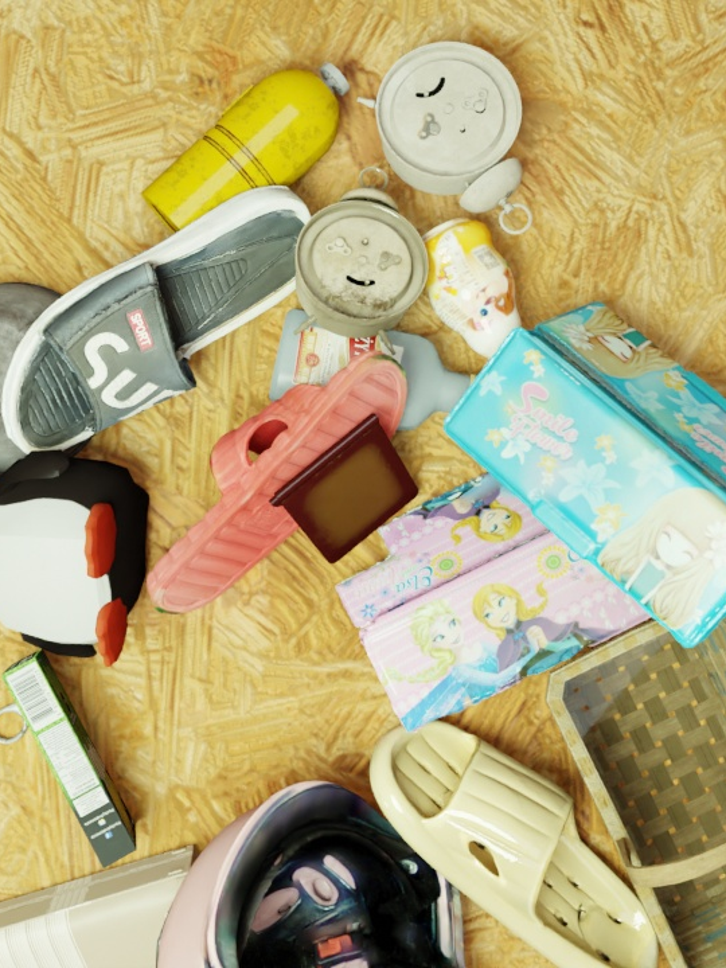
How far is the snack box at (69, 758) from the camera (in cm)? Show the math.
Edge pixels: (20, 660), (124, 857)
True size ≈ 15.6 cm
Size in pixels = √((124 - 20)² + (857 - 660)²) = 223 px
Focal length ≈ 1230 px
Depth = focal length × true size / size in pixels = 1230 × 15.6 / 223 = 86.0 cm
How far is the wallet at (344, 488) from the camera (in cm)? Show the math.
Edge pixels: (273, 506), (380, 419)
True size ≈ 9.7 cm
Size in pixels = √((380 - 273)² + (506 - 419)²) = 138 px
Depth = focal length × true size / size in pixels = 1230 × 9.7 / 138 = 86.5 cm
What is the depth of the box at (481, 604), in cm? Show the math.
Edge pixels: (393, 711), (626, 594)
True size ≈ 18.4 cm
Size in pixels = √((626 - 393)² + (711 - 594)²) = 261 px
Depth = focal length × true size / size in pixels = 1230 × 18.4 / 261 = 86.7 cm
